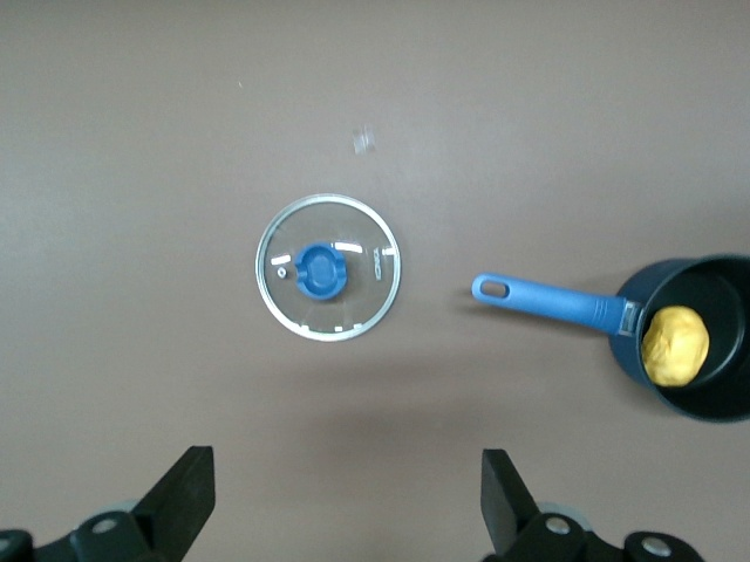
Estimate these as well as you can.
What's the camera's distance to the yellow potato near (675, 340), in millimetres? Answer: 458 mm
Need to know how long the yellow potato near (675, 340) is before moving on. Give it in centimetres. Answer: 8.3 cm
